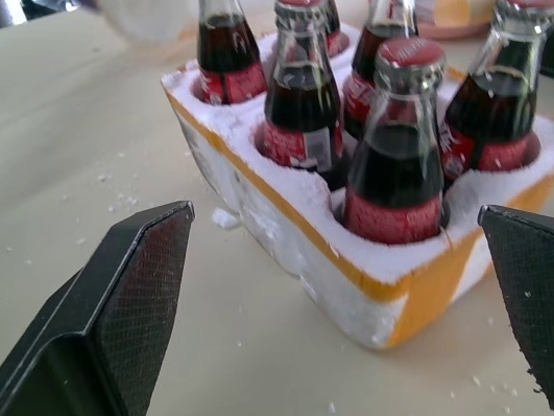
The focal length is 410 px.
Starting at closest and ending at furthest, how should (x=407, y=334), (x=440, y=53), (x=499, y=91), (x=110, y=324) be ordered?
(x=110, y=324) < (x=440, y=53) < (x=499, y=91) < (x=407, y=334)

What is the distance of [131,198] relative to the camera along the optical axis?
382mm

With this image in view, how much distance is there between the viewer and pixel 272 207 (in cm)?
24.7

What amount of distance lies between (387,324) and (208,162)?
181mm

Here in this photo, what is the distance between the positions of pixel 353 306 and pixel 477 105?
0.124 m

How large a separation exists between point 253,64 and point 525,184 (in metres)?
0.189

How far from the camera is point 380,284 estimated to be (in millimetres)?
182

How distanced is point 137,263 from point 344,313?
18.1cm

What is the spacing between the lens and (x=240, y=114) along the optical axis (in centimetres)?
27.9

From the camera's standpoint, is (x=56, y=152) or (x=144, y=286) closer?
(x=144, y=286)

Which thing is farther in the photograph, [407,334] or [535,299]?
[407,334]

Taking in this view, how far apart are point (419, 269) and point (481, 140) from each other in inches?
3.34

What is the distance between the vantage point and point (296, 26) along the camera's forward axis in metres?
0.211

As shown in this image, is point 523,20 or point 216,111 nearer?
point 523,20

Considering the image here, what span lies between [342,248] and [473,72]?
0.118m

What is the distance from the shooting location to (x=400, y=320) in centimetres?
21.8

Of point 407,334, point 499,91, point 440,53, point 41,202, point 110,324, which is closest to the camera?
point 110,324

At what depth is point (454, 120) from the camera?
22.6 cm

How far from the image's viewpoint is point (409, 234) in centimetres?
19.8

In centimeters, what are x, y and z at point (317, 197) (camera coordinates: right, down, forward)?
(2.2, -0.6, 22.0)

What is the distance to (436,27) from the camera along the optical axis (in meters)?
0.533

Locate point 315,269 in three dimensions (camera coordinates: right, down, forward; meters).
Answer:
(0.022, 0.035, 0.236)

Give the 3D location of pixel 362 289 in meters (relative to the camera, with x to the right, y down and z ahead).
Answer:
(0.040, 0.038, 0.194)
